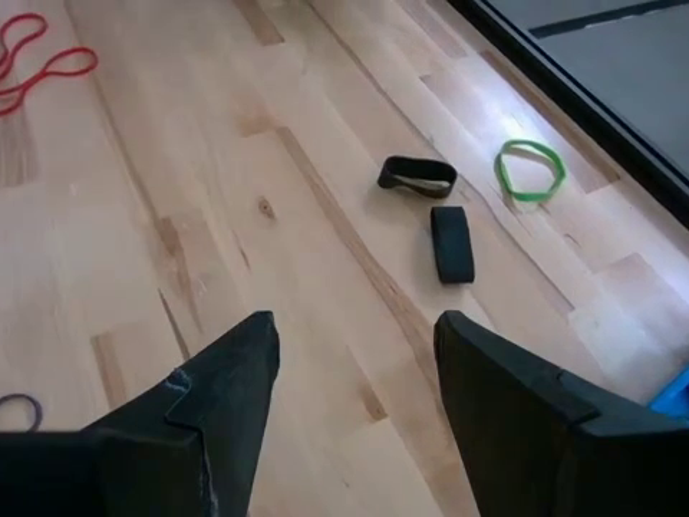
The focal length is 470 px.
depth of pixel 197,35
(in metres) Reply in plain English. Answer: Maybe 0.405 m.
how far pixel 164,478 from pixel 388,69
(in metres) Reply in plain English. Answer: Around 0.416 m.
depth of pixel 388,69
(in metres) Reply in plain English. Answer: It's roughly 0.411 m from the lens.
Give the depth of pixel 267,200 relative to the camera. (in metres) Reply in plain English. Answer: Pixel 267,200 sits about 0.321 m away.
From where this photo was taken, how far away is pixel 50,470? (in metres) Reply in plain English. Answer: That's 0.033 m.
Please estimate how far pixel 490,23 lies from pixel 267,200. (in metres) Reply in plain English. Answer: The distance is about 0.297 m.
